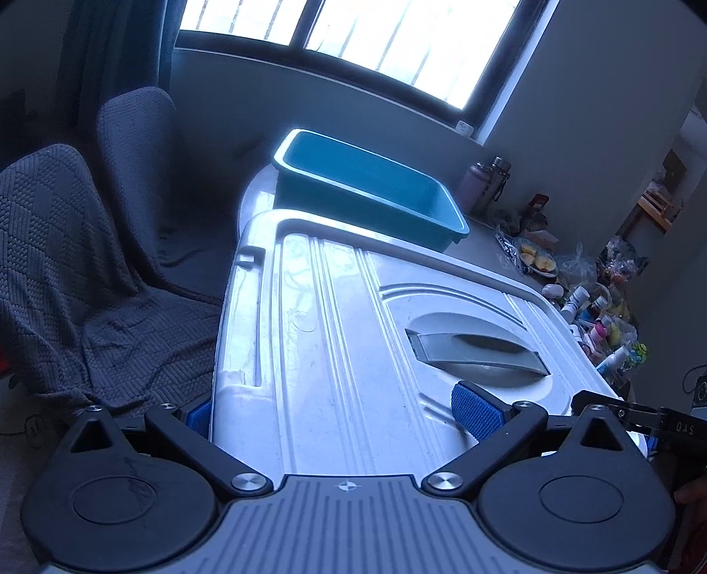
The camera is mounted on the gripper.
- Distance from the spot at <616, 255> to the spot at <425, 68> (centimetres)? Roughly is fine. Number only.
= 295
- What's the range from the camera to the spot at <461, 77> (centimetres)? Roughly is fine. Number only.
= 109
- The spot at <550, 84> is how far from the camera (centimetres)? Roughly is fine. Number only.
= 90
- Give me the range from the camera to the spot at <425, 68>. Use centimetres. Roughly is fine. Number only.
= 108
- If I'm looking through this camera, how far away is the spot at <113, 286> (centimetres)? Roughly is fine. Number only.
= 67
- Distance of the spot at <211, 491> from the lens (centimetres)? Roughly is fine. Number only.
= 5
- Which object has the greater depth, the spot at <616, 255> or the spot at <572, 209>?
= spot at <616, 255>
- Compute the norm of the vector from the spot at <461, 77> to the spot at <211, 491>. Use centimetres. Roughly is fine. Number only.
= 143
